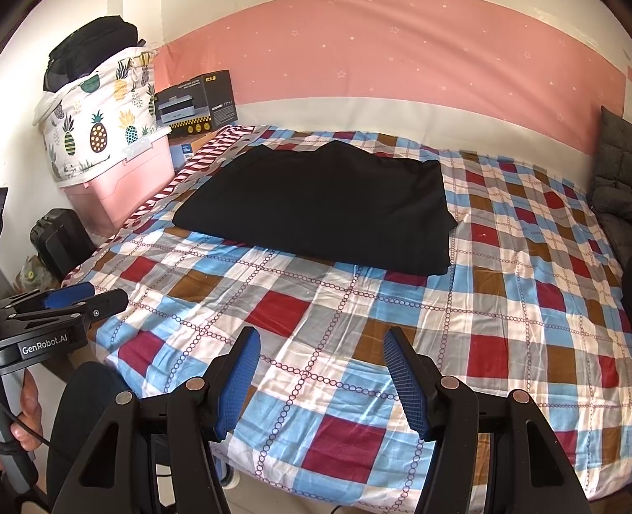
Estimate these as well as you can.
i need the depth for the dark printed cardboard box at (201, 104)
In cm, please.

82.8

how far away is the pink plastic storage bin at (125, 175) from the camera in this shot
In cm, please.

64.9

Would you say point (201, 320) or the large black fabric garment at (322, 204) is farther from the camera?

large black fabric garment at (322, 204)

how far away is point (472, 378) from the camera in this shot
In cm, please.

25.9

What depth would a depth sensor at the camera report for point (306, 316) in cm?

35.2

